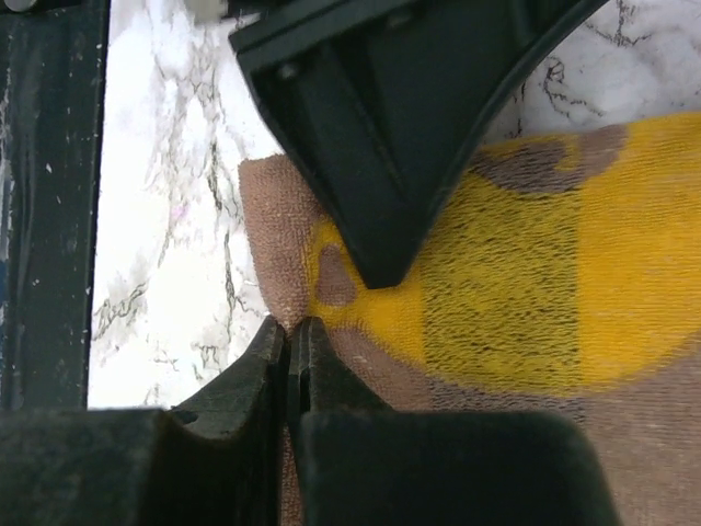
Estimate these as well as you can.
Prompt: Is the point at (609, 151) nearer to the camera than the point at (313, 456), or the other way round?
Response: the point at (313, 456)

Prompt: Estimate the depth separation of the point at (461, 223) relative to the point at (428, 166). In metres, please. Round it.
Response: about 0.04 m

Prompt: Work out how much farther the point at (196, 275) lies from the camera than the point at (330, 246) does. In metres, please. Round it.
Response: about 0.05 m

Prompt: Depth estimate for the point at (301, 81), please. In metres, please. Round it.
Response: about 0.12 m

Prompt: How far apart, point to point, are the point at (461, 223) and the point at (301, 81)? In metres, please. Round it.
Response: about 0.07 m

